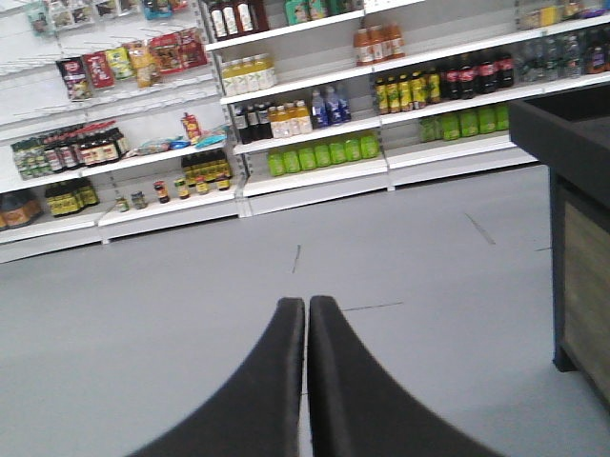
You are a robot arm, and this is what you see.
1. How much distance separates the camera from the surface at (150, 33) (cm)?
290.4 centimeters
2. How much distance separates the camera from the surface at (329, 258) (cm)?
218.3 centimeters
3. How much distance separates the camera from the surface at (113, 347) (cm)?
189.0 centimeters
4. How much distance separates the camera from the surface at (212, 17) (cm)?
262.7 centimeters
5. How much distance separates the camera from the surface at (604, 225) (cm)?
93.4 centimeters
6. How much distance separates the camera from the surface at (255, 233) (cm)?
263.5 centimeters
